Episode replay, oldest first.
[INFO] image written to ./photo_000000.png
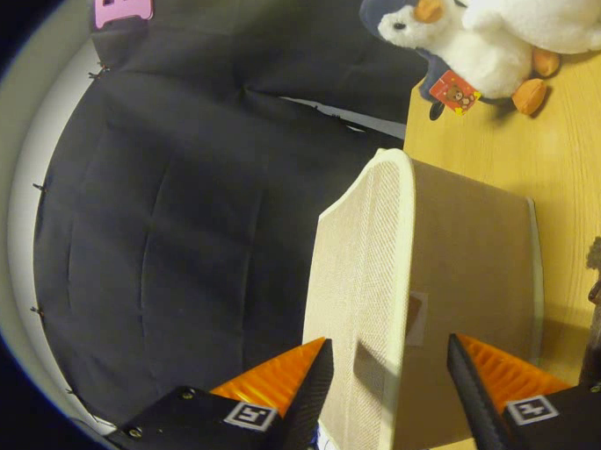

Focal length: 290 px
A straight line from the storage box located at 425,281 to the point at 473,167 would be 270 mm long.
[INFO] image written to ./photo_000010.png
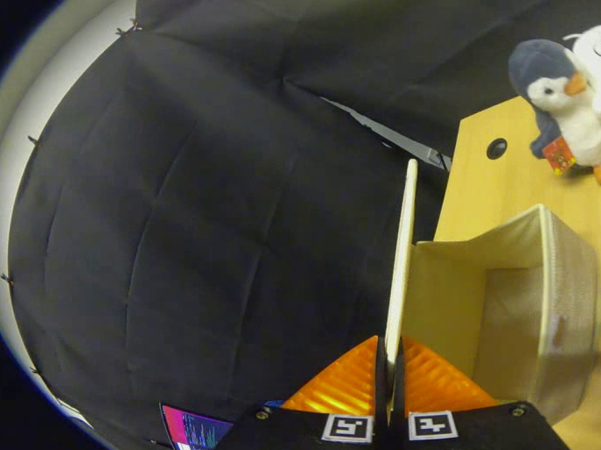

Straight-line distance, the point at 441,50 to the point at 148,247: 978 mm.
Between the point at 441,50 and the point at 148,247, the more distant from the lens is the point at 148,247.
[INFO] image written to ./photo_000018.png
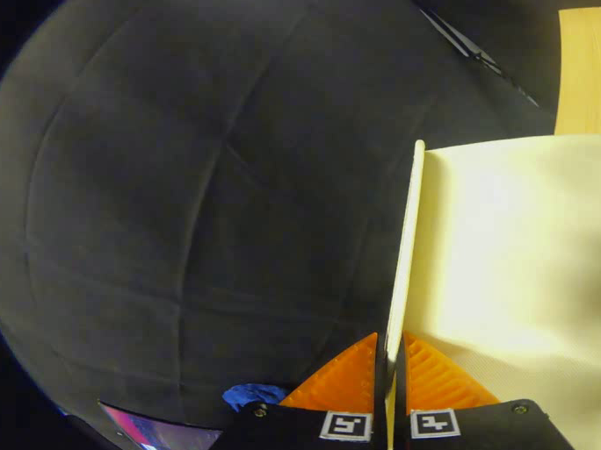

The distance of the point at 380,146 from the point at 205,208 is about 365 mm.
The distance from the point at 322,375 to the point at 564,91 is 459 mm.
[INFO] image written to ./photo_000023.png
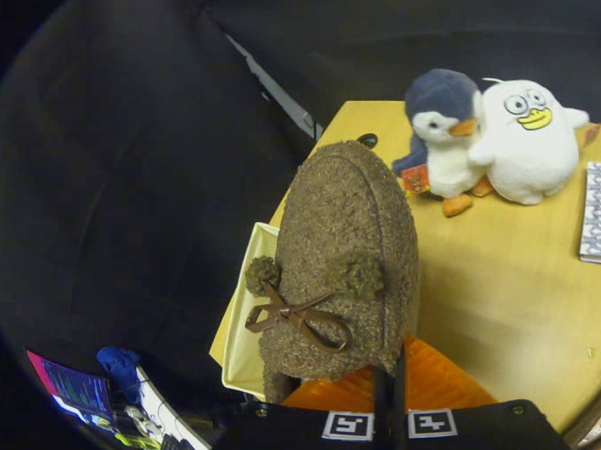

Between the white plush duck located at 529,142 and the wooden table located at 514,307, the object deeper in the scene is the wooden table.
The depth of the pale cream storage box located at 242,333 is 351 mm.
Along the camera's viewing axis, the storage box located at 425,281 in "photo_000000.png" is 153 mm out.
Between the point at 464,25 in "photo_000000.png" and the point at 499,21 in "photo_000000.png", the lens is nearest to the point at 499,21 in "photo_000000.png".
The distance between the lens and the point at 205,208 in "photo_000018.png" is 492 mm.
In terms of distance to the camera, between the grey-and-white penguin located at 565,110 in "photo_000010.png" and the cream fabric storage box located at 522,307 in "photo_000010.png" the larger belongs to the cream fabric storage box.
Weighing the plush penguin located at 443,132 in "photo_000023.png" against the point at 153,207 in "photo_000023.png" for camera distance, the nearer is the plush penguin located at 443,132 in "photo_000023.png".
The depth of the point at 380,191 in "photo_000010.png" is 910 mm.
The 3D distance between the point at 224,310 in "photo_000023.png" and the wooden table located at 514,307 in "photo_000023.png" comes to 995 mm.
